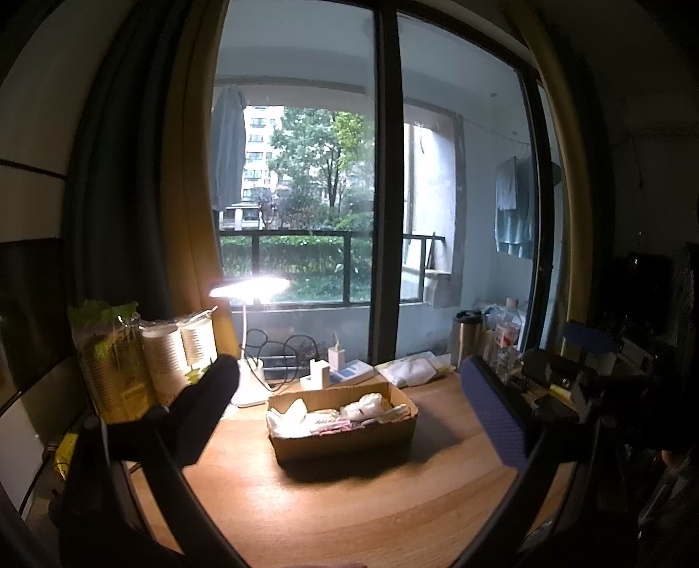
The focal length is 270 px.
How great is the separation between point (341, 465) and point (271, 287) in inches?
13.55

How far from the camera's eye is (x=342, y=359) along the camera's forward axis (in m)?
0.675

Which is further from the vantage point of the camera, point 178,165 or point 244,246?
point 244,246

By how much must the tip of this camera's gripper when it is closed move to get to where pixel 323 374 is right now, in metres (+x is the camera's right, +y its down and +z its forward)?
(-0.053, 0.175, 0.448)

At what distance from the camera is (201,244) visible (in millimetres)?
496

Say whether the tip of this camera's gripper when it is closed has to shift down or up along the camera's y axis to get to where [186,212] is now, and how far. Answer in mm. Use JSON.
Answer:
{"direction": "up", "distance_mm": 176}

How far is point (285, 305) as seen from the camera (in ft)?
2.537

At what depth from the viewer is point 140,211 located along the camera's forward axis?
1.349ft

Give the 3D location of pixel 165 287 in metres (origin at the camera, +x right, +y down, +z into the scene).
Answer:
(-0.382, 0.013, 0.470)

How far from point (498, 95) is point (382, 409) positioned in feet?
4.460

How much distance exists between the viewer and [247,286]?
0.445m

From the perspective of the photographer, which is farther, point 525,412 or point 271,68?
point 271,68

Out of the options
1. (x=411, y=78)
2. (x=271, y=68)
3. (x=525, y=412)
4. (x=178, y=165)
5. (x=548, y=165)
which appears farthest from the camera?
(x=548, y=165)

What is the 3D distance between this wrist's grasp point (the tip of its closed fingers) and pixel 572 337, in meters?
0.207

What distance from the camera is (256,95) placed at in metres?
0.630

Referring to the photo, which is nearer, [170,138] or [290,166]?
[170,138]

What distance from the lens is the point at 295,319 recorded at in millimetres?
787

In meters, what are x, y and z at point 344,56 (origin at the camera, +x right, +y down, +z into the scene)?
(-0.006, -0.773, 0.675)

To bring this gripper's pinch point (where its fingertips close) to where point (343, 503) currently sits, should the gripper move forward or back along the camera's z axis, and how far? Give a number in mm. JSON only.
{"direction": "forward", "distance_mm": 159}

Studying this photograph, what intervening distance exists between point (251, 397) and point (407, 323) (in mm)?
704

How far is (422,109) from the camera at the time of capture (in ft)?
2.708

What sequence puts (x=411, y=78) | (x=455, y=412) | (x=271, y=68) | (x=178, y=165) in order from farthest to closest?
(x=411, y=78) > (x=271, y=68) > (x=455, y=412) > (x=178, y=165)

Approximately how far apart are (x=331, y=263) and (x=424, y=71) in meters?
0.825

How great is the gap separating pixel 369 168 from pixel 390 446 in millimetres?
742

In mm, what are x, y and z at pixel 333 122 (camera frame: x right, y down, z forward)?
(-42, -490, 717)

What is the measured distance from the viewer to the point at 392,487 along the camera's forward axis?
320 mm

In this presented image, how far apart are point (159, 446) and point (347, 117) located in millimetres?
881
